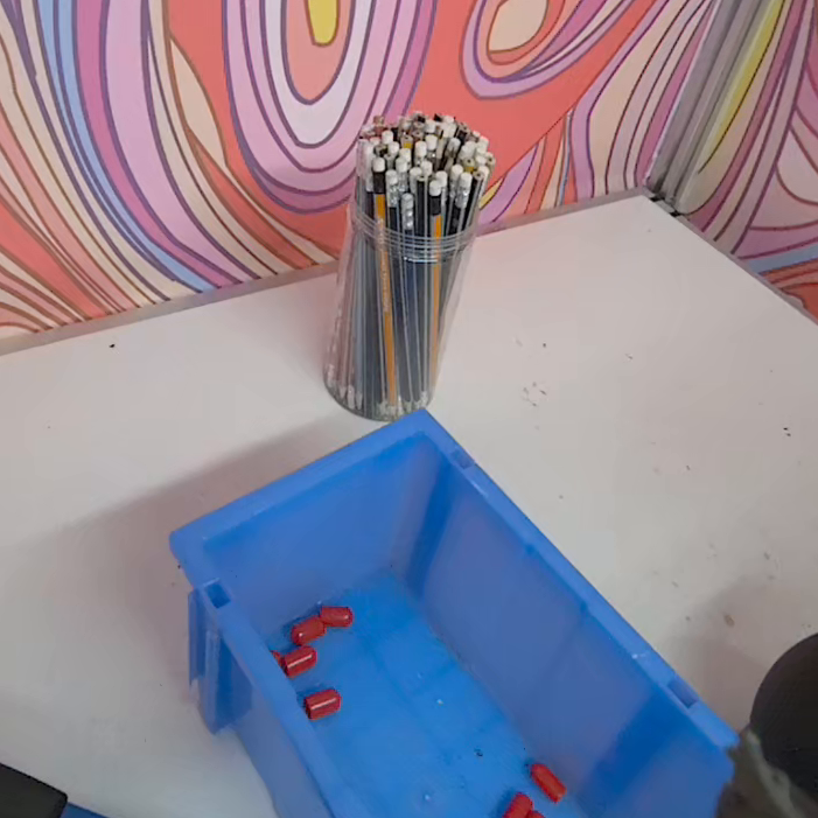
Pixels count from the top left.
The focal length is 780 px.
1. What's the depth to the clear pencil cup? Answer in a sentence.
From the lens, the clear pencil cup is about 19.4 in away.
